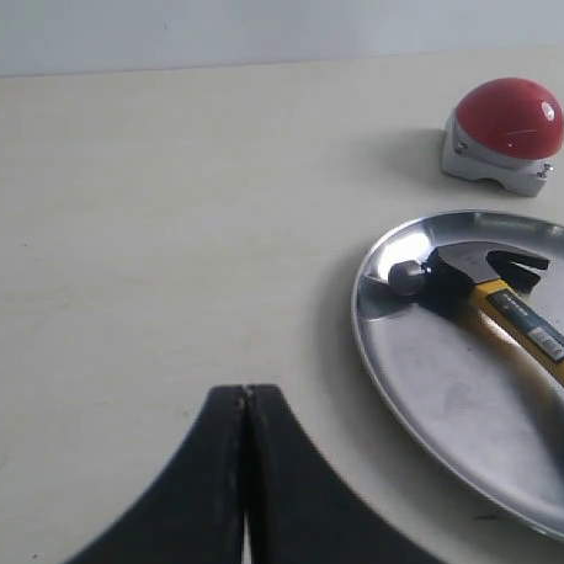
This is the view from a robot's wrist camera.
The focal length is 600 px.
(1) 8in of clearance, enough for the red button? Yes or no?
Solution: yes
(2) Can you tell me whether the hammer or the red button is closer to the camera?
Solution: Going with the hammer.
(3) How far is the plate from where the picture was taken (inches)?
Solution: Depth: 14.4in.
(4) How much distance lies between the plate at 461,387 and the red button at 514,116, point to point (inches)?
Solution: It comes to 10.3in.
